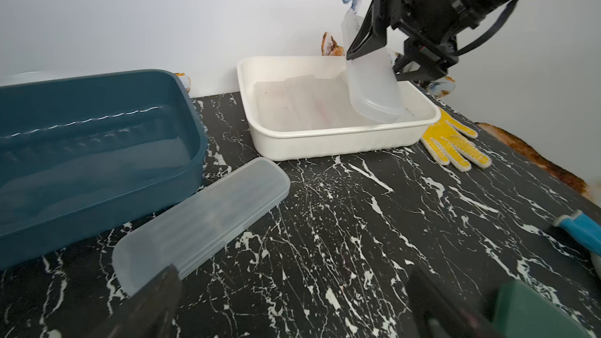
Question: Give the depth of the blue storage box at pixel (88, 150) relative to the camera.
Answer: 0.349 meters

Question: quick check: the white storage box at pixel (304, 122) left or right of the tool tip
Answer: Right

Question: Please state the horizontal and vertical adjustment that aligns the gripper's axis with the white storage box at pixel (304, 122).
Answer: Right by 0.015 meters and down by 0.066 meters

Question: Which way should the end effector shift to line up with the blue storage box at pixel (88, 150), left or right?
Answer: Left

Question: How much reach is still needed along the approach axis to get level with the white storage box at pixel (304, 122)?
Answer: 0.327 meters

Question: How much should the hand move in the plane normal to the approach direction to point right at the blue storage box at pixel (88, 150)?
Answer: Left by 0.310 meters and down by 0.076 meters

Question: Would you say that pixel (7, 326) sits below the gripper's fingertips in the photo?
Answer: Yes

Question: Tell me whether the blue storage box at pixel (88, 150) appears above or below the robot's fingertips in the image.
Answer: Above

